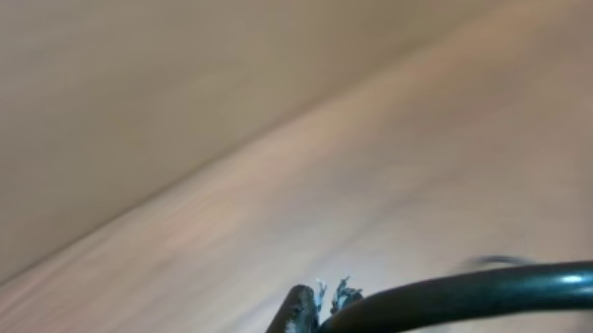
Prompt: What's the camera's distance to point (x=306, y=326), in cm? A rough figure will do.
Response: Point (x=306, y=326) sits about 8 cm away.

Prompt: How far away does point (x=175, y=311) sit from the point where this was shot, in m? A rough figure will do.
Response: Approximately 0.46 m.

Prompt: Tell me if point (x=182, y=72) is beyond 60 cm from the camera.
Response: no

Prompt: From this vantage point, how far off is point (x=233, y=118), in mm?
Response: That's 526 mm.

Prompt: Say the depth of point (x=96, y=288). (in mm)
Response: 480 mm from the camera.

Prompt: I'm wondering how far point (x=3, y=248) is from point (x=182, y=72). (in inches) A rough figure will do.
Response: approx 9 in

